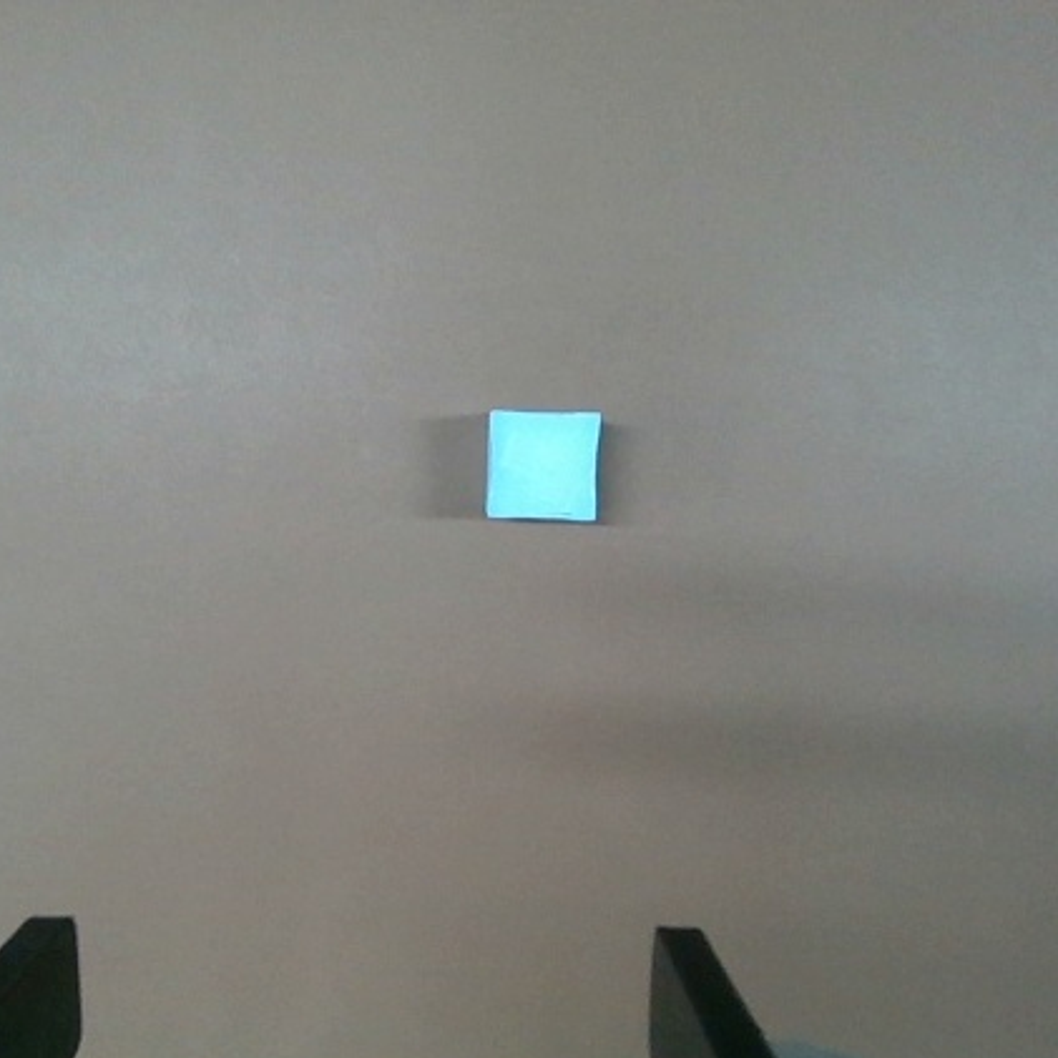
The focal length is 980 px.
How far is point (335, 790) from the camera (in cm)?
64.2
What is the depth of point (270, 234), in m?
0.587
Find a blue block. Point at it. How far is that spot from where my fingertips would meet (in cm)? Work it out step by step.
Where the fingertips would meet: at (366, 982), depth ≈ 16.4 cm
Blue block: at (539, 453), depth ≈ 54.8 cm
Forward = object depth - fingertip depth = 54.8 - 16.4 = 38.4 cm
Right of the fingertips ≈ 7.3 cm
Down from the fingertips ≈ -15.2 cm
Total distance = √(forward² + right² + down²) = √(38.4² + 7.3² + (-15.2)²) = 41.9 cm
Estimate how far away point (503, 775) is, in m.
0.637
